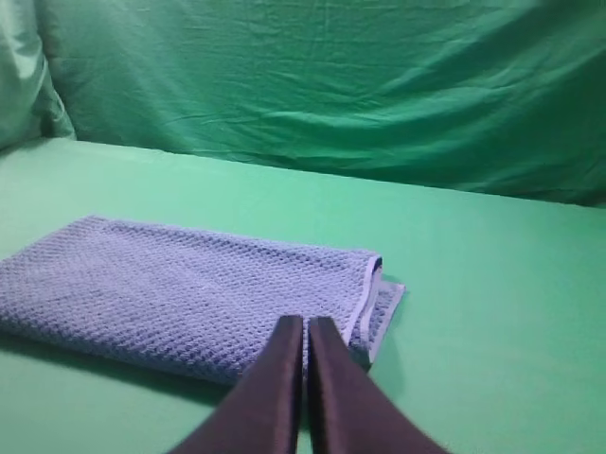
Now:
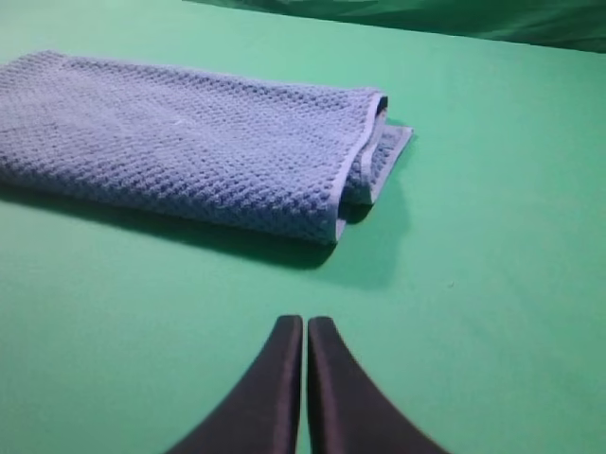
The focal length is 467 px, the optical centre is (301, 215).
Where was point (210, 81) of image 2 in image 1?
[230, 244]
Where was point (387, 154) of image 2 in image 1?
[383, 313]
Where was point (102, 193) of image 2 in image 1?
[139, 359]
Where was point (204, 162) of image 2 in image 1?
[226, 329]
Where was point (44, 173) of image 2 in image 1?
[90, 340]
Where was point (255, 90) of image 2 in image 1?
[268, 252]
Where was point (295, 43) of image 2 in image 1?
[302, 198]
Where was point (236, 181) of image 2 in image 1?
[254, 349]
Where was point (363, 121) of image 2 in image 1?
[361, 284]
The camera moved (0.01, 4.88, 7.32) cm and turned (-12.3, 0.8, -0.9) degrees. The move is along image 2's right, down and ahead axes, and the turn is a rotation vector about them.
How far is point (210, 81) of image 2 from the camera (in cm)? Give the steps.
Match in image 1: (230, 244)
Lens distortion: small
Without the rotation = (230, 244) rotated by (12.3, -0.8, 0.9) degrees = (223, 142)
Parallax in y = 142 − 81 = 61 px
Pixels from centre = 142 − 215 = -73 px
Depth = (focal length × move down − pixels from centre × move ahead) ÷ parallax = (467 × 4.88 − (-73) × 7.32) ÷ 61 = (2278.96 − (-534.36)) ÷ 61 = 2813.32 ÷ 61 = 46.1 cm
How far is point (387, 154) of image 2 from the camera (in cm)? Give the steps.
Match in image 1: (383, 313)
Lens distortion: small
Without the rotation = (383, 313) rotated by (12.3, -0.8, 0.9) degrees = (374, 212)
Parallax in y = 212 − 154 = 58 px
Pixels from centre = 212 − 215 = -3 px
Depth = (focal length × move down − pixels from centre × move ahead) ÷ parallax = (467 × 4.88 − (-3) × 7.32) ÷ 58 = (2278.96 − (-21.96)) ÷ 58 = 2300.92 ÷ 58 = 39.7 cm
